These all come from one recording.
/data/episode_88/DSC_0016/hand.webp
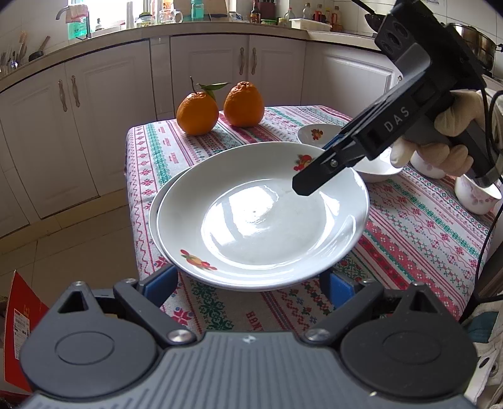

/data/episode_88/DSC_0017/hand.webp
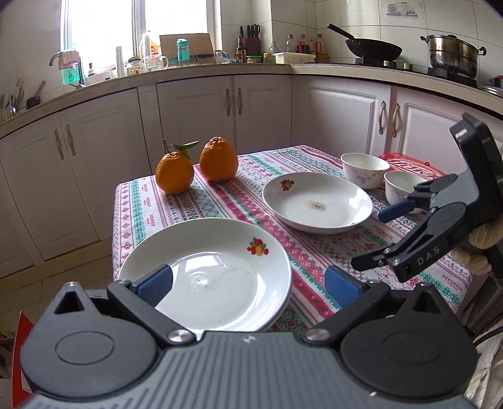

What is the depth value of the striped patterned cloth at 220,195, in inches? 17.3 inches, roughly.
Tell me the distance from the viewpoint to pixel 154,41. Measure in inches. About 43.1 inches from the camera.
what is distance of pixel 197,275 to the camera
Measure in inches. Somewhere near 10.3 inches.
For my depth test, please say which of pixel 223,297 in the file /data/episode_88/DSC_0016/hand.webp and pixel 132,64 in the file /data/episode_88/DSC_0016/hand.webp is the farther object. Pixel 132,64 in the file /data/episode_88/DSC_0016/hand.webp sits farther back.
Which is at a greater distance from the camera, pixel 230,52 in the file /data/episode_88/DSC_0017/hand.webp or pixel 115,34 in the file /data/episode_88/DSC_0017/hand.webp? Pixel 230,52 in the file /data/episode_88/DSC_0017/hand.webp.
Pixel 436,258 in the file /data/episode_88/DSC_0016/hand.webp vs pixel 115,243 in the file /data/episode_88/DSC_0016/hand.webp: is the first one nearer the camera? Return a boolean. True
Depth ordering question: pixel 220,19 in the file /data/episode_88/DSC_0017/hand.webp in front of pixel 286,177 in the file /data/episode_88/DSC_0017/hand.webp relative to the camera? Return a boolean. False
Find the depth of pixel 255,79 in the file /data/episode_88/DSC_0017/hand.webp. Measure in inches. 42.8 inches or so.
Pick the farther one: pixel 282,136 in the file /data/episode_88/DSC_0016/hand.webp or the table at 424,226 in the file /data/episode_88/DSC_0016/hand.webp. Pixel 282,136 in the file /data/episode_88/DSC_0016/hand.webp is more distant.
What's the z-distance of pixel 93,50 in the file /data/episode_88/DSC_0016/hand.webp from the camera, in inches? Maybe 23.6 inches.
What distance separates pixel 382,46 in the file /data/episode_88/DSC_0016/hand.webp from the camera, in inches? 6.3 inches.
